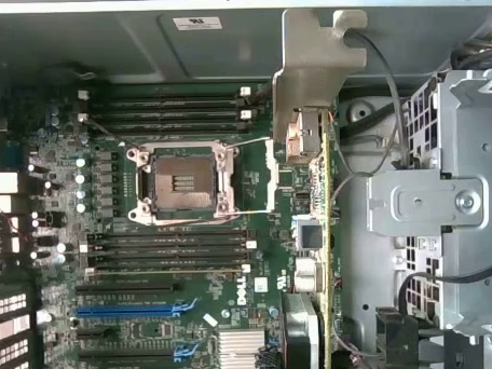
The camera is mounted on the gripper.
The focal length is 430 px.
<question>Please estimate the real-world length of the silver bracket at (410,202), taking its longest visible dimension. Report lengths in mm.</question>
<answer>86 mm</answer>
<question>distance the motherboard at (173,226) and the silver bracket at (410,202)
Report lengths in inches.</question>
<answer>8.2 in</answer>
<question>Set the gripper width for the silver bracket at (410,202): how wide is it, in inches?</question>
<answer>1.9 in</answer>
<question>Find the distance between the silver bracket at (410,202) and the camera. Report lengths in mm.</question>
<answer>313 mm</answer>
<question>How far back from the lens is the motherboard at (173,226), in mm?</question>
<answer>389 mm</answer>
